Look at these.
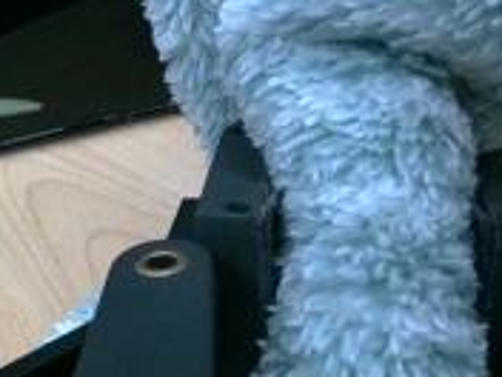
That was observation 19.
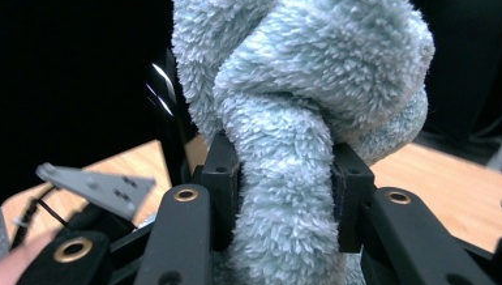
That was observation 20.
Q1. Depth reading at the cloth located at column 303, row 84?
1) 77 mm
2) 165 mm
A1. 1

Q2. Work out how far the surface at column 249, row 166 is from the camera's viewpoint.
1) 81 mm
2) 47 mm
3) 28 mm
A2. 1

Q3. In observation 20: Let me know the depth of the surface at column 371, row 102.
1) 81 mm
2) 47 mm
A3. 1

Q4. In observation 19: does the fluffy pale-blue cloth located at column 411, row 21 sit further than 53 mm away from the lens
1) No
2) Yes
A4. 2

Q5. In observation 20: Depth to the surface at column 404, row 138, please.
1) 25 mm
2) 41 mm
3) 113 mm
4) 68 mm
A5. 3

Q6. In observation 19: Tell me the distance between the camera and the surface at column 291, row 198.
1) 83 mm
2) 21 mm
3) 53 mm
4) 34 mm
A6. 1

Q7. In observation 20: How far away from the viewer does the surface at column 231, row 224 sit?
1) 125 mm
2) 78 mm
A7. 2

